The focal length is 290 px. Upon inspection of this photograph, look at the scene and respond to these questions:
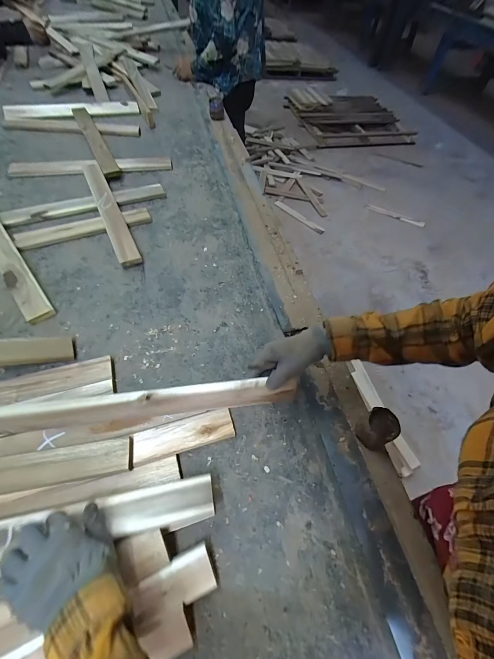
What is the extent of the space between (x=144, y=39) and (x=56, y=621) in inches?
81.43

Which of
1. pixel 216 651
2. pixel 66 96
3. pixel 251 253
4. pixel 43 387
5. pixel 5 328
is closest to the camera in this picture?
pixel 216 651

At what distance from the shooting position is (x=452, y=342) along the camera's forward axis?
0.38 meters

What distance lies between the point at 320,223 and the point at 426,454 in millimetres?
1639

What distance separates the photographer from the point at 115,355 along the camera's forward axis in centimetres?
56.0

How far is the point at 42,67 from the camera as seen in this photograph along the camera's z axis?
4.407 feet

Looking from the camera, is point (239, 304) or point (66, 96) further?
point (66, 96)

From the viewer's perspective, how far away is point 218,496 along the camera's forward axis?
0.45 metres

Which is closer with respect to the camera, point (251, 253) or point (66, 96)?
point (251, 253)

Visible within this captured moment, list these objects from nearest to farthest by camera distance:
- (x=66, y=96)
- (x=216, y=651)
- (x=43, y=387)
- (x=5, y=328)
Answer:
(x=216, y=651) → (x=43, y=387) → (x=5, y=328) → (x=66, y=96)

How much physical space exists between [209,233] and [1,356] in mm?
522

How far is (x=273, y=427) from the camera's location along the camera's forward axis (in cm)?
50.4

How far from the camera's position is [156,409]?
445mm

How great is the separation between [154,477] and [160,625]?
0.17 meters

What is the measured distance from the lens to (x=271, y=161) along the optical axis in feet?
7.59

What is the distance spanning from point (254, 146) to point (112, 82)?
1.37 metres

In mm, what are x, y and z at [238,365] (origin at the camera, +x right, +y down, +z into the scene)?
(-16, 71, 562)

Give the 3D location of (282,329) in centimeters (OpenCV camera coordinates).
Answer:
(7.8, 0.0, 62.7)

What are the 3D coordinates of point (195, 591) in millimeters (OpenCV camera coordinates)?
(-65, 337, 368)

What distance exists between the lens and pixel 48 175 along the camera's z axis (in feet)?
2.83

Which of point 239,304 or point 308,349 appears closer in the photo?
point 308,349

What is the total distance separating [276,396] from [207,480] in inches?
6.21

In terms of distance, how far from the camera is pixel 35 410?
0.42 meters
